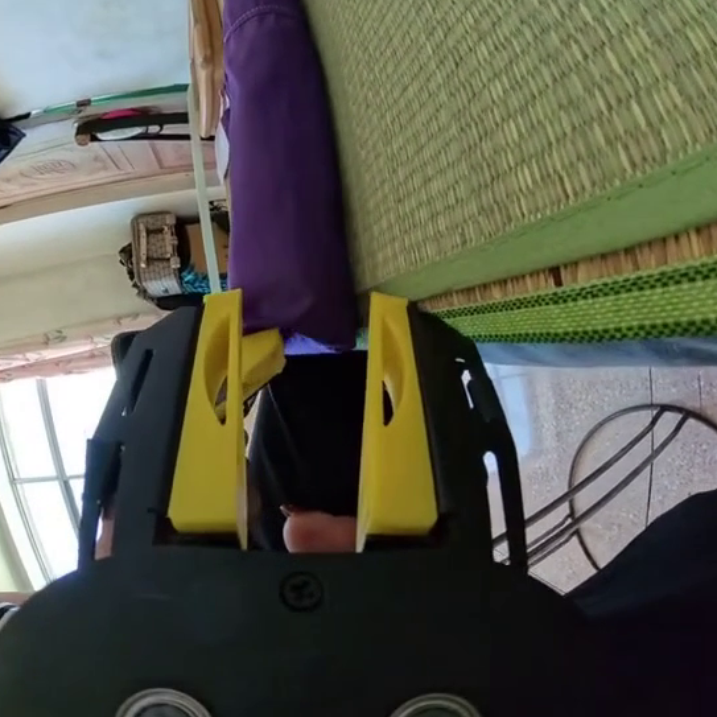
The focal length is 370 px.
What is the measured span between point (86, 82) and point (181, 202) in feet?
4.75

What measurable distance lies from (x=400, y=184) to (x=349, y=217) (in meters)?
0.09

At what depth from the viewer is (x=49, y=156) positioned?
4.433 ft

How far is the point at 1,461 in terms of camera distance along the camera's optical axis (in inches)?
113.07

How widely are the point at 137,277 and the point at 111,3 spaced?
208.6 cm

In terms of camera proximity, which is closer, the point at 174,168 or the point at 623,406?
the point at 623,406

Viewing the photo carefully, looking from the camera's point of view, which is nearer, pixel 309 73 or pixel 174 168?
pixel 309 73

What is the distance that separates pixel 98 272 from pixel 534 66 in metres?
3.86

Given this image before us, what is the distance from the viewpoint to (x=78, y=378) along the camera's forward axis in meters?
3.21

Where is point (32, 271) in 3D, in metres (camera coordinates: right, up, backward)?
(-3.182, 0.759, -2.686)

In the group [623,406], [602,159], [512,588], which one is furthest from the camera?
[623,406]

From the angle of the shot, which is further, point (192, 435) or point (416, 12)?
point (416, 12)

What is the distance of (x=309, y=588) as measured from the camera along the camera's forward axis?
0.169ft

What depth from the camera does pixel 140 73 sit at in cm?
103.1

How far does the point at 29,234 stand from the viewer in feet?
6.79

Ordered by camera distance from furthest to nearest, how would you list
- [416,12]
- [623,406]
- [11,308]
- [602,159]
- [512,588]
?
[11,308] → [623,406] → [416,12] → [602,159] → [512,588]

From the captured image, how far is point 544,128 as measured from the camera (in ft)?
0.34

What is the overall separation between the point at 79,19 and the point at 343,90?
1310 millimetres

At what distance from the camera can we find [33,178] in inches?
59.41

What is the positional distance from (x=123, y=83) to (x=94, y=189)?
1247 mm

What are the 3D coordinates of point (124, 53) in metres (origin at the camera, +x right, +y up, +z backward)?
(-0.843, 1.112, -0.892)

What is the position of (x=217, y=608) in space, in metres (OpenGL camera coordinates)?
(-0.019, -0.037, -0.045)

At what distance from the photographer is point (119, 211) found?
7.344ft
